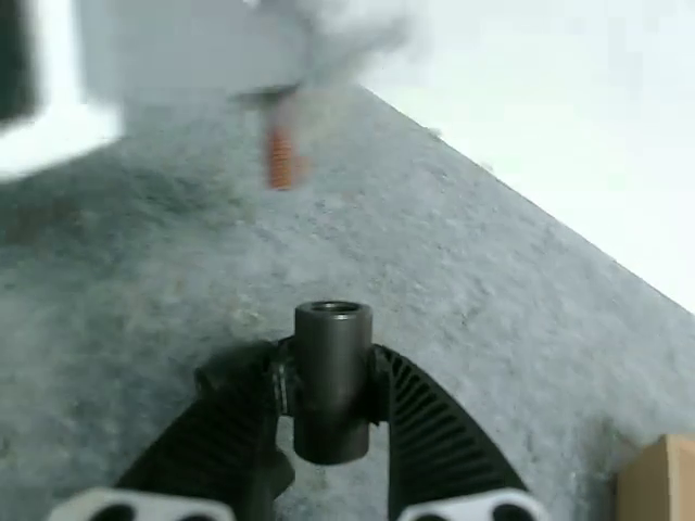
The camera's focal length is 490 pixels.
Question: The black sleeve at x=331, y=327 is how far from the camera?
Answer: The camera is 113 mm from the black sleeve at x=331, y=327.

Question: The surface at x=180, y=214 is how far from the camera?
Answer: The camera is 276 mm from the surface at x=180, y=214.

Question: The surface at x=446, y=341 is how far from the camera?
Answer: The camera is 279 mm from the surface at x=446, y=341.

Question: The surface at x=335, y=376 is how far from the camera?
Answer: The camera is 113 mm from the surface at x=335, y=376.

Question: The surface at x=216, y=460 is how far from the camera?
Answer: The camera is 83 mm from the surface at x=216, y=460.

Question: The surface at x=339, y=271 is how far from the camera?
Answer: The camera is 288 mm from the surface at x=339, y=271.

